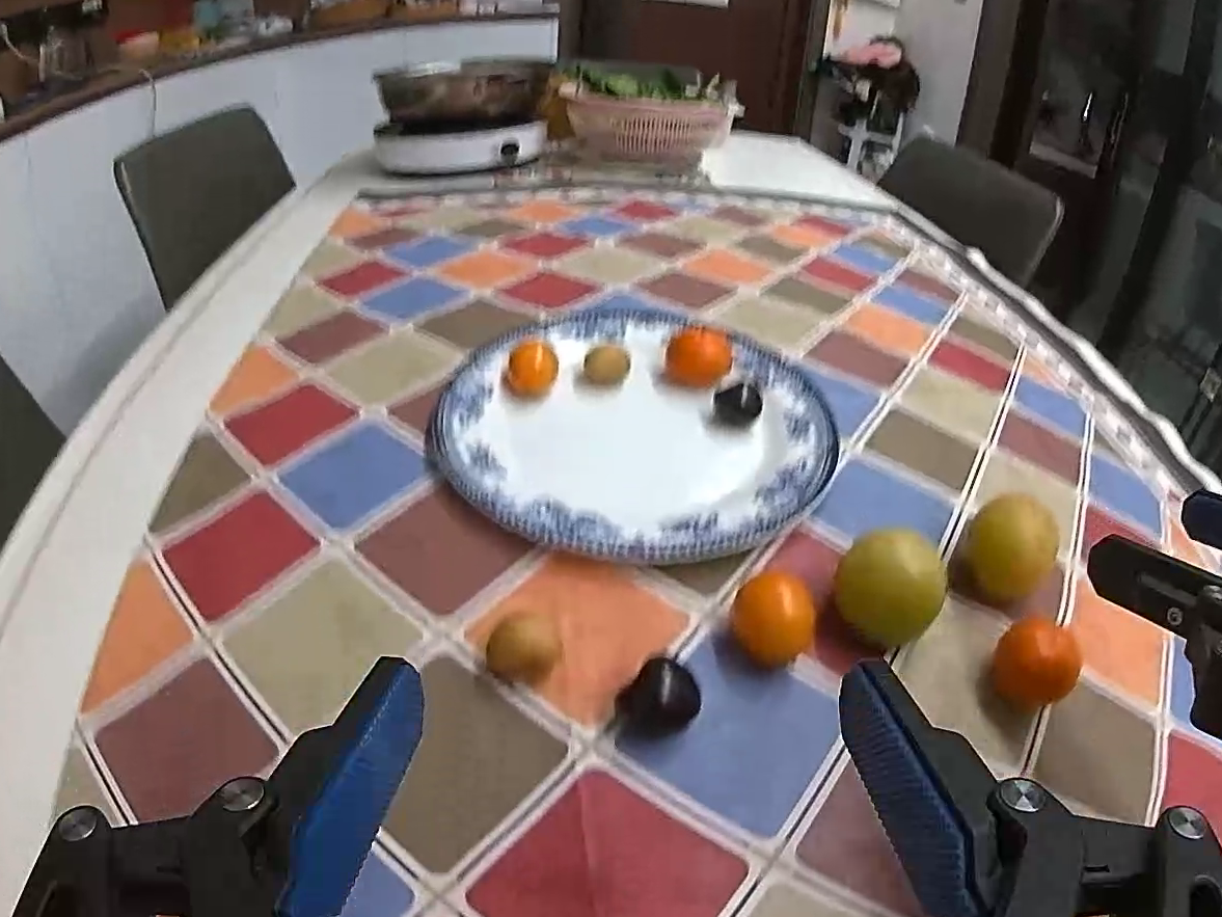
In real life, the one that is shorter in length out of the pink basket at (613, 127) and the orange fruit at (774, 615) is the orange fruit.
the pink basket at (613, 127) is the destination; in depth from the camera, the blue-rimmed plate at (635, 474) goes farther
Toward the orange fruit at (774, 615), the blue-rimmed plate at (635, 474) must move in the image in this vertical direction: down.
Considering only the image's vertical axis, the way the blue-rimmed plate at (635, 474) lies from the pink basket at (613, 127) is down.
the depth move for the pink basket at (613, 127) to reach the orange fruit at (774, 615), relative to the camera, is closer
